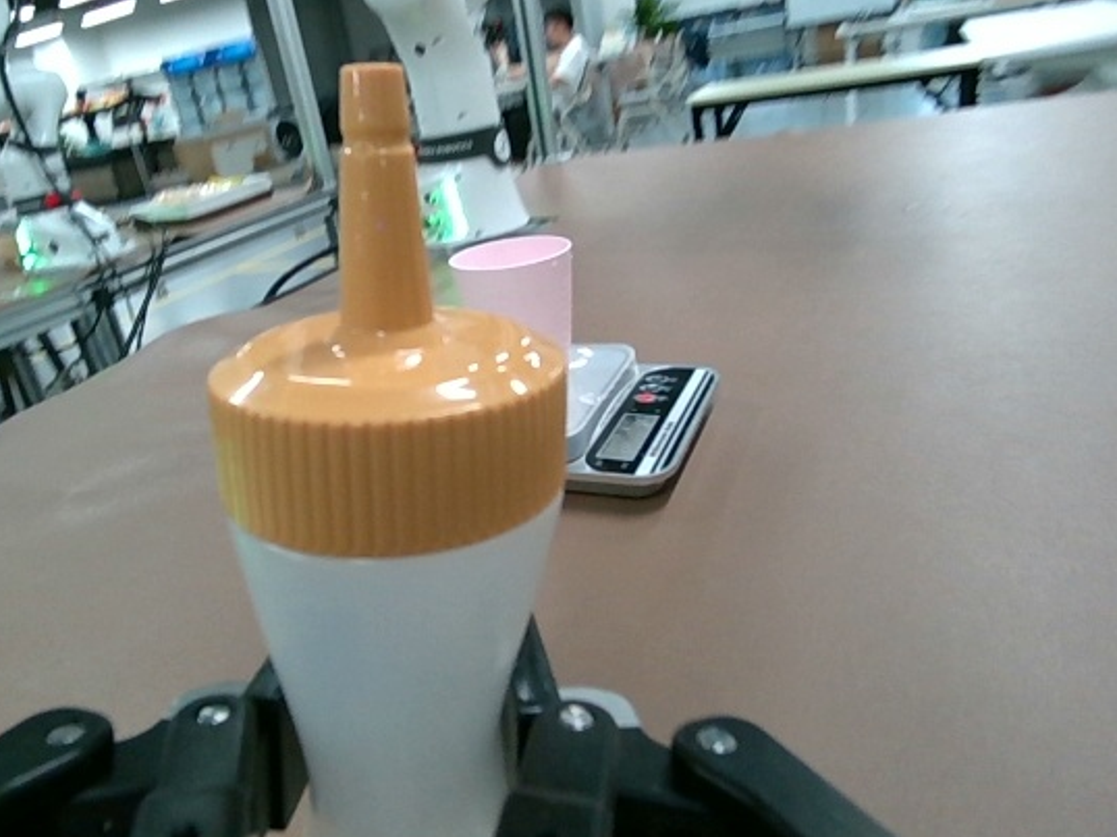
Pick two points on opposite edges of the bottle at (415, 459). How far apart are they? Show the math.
Real size ≈ 4.4 cm
Opposite edges: (216, 459), (563, 459)
Apparent size = 563 - 216 = 347 px
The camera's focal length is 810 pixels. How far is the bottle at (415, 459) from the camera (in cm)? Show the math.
Depth = focal length · real size / apparent size = 810 · 4.4 / 347 = 10.3 cm
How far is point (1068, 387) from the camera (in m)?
0.46
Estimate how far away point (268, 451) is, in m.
0.09
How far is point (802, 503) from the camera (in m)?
0.41
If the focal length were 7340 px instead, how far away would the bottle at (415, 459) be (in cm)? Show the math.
Depth = focal length · real size / apparent size = 7340 · 4.4 / 347 = 93.1 cm
